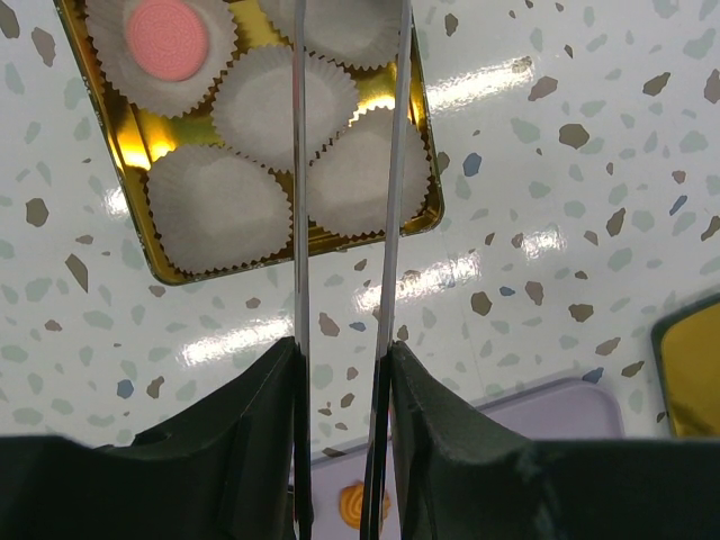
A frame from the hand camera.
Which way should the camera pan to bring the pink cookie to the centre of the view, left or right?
Left

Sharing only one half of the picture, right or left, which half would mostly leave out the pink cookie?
Right

